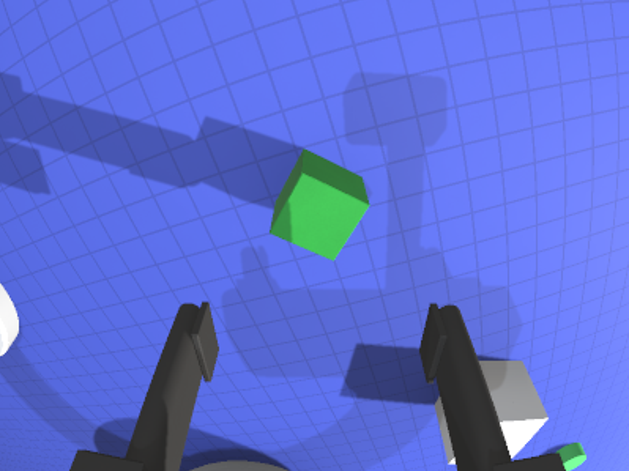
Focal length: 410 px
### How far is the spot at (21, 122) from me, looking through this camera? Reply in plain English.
The camera sees the spot at (21, 122) at a depth of 16.5 cm.

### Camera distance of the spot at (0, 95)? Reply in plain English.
The photo places the spot at (0, 95) at a depth of 15.7 cm.

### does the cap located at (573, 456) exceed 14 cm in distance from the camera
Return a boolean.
true

